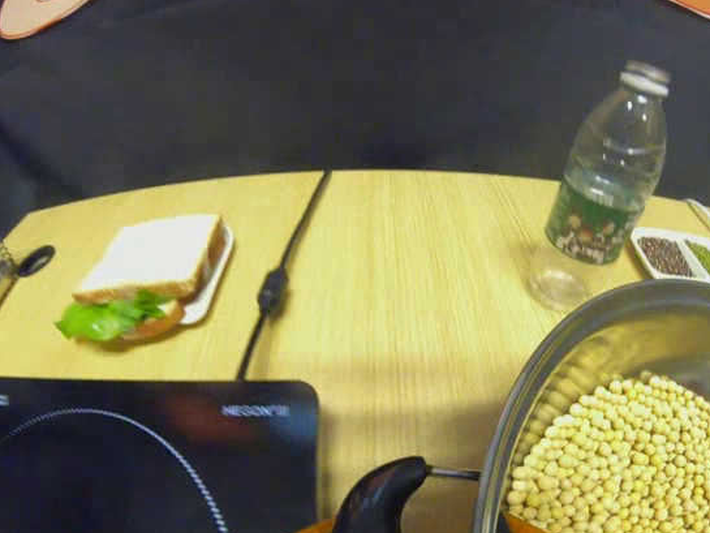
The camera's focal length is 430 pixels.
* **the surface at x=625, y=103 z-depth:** 21 cm.
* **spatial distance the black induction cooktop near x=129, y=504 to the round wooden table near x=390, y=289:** 24 cm.
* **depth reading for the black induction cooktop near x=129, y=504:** 14 cm.
